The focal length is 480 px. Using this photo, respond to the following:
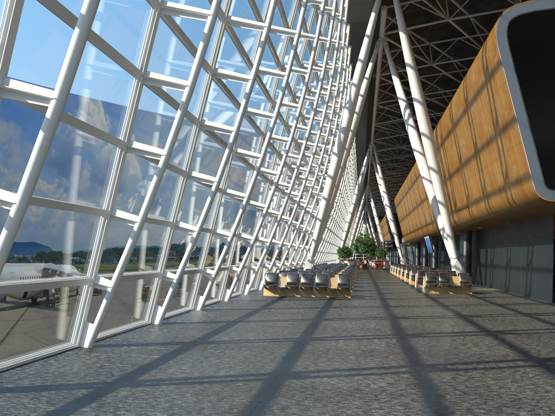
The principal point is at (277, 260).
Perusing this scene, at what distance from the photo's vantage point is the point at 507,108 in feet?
44.0

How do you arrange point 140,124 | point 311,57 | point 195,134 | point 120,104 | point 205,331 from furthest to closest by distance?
point 311,57 → point 195,134 → point 205,331 → point 140,124 → point 120,104

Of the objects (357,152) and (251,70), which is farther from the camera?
(357,152)

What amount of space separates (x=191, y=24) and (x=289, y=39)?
737cm

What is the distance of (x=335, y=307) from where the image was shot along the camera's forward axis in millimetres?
14123

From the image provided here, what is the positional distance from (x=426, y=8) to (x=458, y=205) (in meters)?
13.5

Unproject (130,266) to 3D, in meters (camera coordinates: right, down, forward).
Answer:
(-2.77, 0.13, 8.98)

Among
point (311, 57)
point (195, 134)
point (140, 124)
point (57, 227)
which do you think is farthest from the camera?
point (311, 57)

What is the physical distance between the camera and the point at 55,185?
6307 millimetres

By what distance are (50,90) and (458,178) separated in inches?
756

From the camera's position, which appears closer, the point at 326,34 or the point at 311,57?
the point at 311,57

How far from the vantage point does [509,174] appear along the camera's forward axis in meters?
14.5

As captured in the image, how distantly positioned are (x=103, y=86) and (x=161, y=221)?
3335 mm

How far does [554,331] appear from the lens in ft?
32.6

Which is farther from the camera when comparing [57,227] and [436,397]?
[57,227]

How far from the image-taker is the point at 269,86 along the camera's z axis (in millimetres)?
14815

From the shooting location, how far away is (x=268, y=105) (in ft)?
50.0

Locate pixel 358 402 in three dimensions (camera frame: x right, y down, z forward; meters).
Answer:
(0.84, 1.48, 4.97)

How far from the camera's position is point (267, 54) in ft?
45.2

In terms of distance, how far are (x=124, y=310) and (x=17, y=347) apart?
2852 mm

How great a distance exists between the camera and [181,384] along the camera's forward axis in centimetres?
558

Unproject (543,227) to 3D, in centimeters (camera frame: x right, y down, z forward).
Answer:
(952, -117, 1711)

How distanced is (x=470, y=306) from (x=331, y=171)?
11.6 meters
